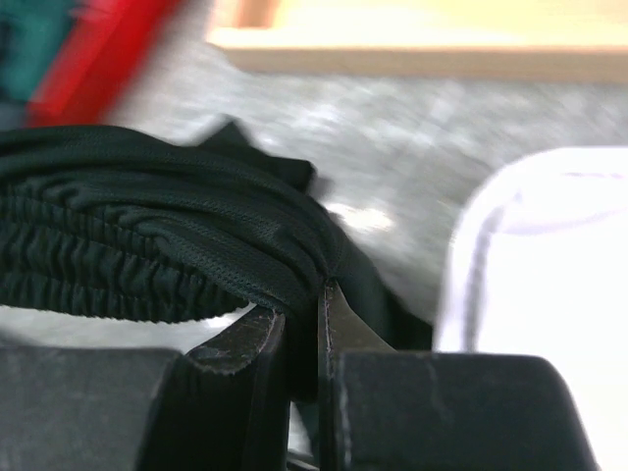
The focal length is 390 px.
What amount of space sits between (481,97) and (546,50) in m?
0.06

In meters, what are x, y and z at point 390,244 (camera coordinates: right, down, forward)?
(0.061, 0.010, 0.348)

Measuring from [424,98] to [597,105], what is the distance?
0.14 metres

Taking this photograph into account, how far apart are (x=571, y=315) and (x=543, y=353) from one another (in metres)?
0.03

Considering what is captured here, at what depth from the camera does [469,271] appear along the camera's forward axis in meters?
0.25

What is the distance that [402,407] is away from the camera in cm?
3.0

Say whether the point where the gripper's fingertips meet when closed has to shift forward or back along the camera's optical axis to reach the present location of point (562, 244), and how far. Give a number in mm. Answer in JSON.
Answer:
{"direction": "forward", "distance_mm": 102}

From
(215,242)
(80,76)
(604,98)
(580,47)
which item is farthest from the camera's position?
(80,76)

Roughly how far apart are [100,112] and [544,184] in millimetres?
492

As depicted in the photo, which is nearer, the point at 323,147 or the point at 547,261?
the point at 547,261

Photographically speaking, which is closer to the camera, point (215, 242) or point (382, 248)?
point (215, 242)

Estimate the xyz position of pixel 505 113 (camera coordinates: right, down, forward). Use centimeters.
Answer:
(15.9, -10.4, 33.0)

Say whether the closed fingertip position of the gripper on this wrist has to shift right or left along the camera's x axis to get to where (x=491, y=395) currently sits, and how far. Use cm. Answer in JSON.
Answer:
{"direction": "right", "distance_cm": 1.9}

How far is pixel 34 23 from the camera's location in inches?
15.65

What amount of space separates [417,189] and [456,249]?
11.0cm

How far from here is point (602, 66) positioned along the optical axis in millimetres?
291

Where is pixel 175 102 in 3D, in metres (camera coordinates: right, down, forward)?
(-0.170, -0.152, 0.444)

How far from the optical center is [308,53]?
357mm

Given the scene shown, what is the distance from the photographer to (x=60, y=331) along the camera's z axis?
46.0cm

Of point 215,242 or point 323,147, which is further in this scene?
point 323,147

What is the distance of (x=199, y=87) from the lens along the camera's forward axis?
43.5cm

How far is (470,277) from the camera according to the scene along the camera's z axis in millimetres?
257

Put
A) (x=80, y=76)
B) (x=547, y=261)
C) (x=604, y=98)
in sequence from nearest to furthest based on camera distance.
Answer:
(x=547, y=261) → (x=604, y=98) → (x=80, y=76)

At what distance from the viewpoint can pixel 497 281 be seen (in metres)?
0.26

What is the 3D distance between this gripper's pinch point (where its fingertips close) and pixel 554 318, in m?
0.19

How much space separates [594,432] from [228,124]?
1.308 feet

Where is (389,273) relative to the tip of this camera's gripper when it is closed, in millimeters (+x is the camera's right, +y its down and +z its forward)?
(65, 17, 196)
